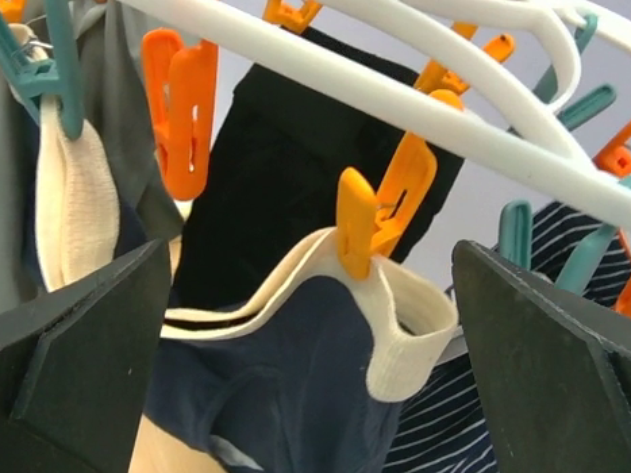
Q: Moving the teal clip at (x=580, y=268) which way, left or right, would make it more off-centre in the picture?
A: right
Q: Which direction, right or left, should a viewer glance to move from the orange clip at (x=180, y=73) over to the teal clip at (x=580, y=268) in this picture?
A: right
